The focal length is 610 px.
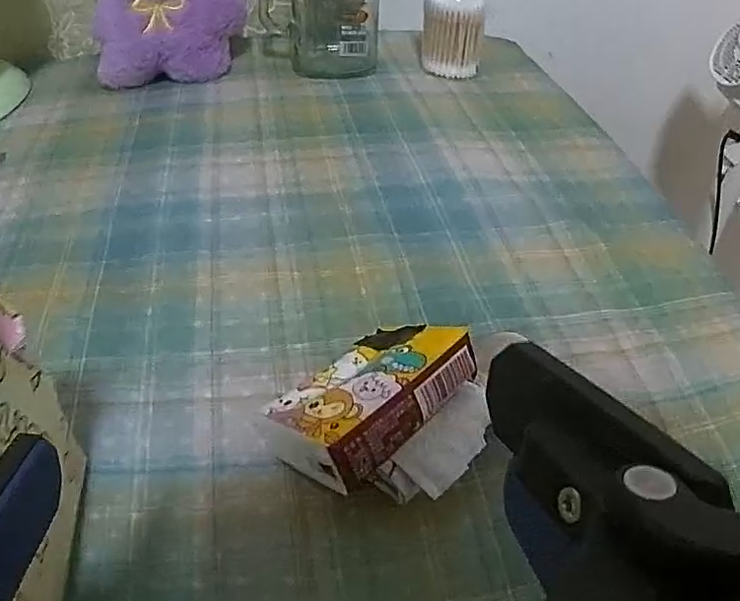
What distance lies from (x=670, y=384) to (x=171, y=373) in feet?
0.781

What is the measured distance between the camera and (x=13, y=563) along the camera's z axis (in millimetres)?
81

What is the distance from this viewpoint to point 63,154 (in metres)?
0.396

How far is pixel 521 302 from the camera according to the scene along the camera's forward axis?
1.011 feet

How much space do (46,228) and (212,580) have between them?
0.808 ft

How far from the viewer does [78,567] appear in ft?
0.619

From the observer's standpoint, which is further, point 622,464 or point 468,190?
point 468,190

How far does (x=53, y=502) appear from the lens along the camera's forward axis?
9.9 centimetres

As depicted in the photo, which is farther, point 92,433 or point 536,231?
point 536,231

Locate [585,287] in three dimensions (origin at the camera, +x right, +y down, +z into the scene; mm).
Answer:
(119, -6, 320)

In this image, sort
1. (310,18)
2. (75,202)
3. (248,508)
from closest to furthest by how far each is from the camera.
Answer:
(248,508), (75,202), (310,18)

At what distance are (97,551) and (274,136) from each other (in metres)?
0.312

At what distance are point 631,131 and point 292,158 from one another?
55.0cm

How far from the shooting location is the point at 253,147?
409 millimetres

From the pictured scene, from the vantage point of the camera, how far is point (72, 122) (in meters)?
0.432

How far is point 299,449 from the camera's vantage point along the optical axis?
206 mm

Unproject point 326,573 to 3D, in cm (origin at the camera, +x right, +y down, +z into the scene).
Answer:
(-1.3, 9.7, 20.0)

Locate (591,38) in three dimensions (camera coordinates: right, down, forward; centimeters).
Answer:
(27.5, -30.4, 64.4)

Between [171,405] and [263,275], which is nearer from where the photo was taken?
[171,405]

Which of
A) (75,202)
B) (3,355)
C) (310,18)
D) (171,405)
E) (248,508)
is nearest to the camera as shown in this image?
(3,355)

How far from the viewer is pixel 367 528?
0.215m

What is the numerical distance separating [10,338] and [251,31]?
49.6 centimetres

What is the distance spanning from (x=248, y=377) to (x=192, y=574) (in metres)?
0.094
